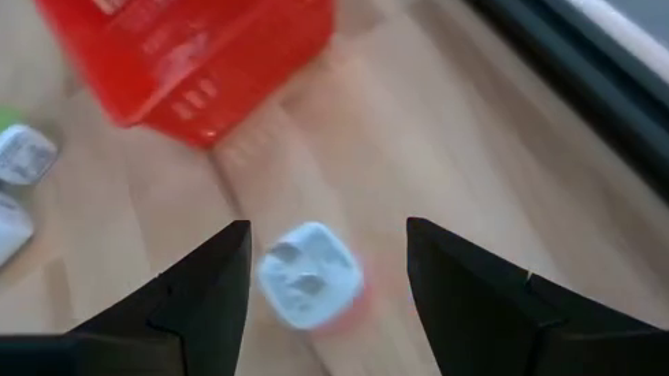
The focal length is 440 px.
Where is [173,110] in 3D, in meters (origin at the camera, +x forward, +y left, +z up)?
(0.168, 0.063, 0.030)

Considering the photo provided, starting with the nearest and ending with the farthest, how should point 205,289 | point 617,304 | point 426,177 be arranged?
point 205,289 < point 617,304 < point 426,177

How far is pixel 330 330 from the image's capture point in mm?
169

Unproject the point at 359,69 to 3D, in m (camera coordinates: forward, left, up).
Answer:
(0.207, -0.011, 0.055)

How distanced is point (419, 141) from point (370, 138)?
2.1 centimetres

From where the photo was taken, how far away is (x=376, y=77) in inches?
7.98

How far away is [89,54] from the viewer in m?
0.190

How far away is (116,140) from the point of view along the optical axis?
9.02 inches

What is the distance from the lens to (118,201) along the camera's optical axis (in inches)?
8.44

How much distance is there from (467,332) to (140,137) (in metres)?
0.199

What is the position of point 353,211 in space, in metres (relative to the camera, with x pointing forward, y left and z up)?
(0.183, -0.007, -0.009)

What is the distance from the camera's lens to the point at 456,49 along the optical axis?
0.197m

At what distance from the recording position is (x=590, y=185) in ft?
0.541

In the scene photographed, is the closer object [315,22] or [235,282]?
[235,282]

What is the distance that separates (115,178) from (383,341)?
15.4 centimetres

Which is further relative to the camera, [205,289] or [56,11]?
[56,11]

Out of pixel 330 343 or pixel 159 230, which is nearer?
pixel 330 343

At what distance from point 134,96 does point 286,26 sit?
7.4 centimetres

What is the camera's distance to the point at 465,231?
17.0 centimetres

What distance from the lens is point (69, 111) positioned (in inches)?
9.70

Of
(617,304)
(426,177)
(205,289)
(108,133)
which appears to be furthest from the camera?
(108,133)

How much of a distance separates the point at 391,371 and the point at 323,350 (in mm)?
25

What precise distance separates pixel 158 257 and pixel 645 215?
0.189 metres
